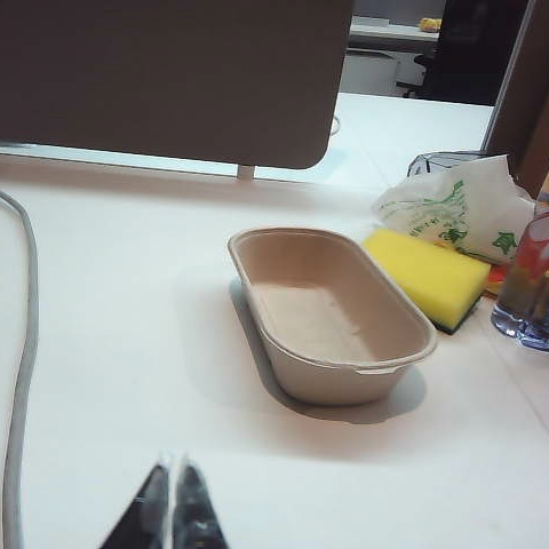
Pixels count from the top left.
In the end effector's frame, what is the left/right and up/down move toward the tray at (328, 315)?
right: 10.0 centimeters, down: 12.4 centimeters
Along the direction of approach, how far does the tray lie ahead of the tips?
29.5 centimeters
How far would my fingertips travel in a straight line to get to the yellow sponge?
37.3 centimeters
